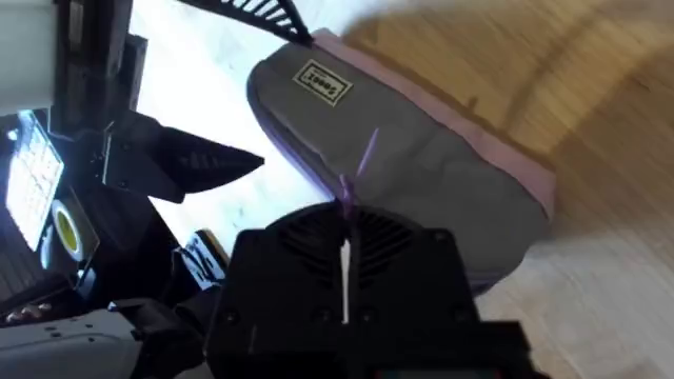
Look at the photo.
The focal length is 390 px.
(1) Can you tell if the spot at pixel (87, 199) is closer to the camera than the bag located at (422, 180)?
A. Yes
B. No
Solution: B.
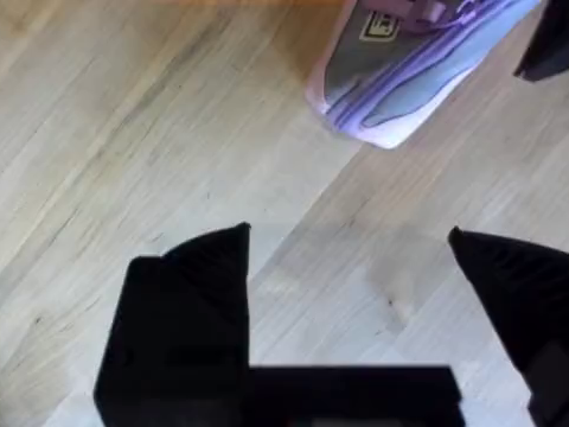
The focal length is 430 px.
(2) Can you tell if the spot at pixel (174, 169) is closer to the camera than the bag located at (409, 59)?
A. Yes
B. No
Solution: B.
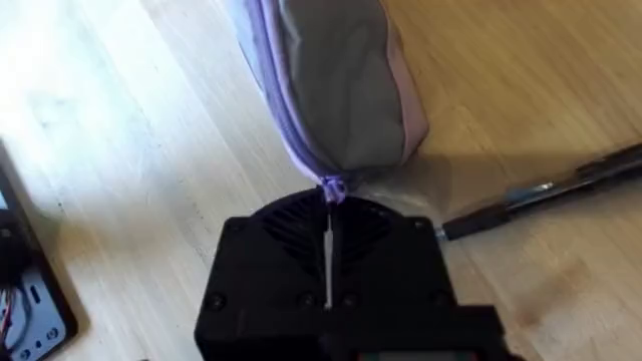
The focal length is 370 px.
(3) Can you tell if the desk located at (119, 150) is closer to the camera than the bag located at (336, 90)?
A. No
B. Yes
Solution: A.
